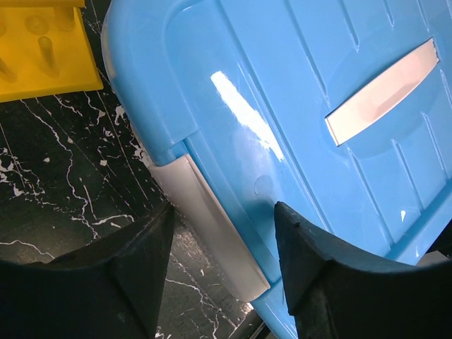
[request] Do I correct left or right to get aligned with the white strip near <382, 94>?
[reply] right
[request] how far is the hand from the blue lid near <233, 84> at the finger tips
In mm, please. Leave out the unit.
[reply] 65
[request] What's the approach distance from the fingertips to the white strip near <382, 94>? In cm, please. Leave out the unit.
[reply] 8
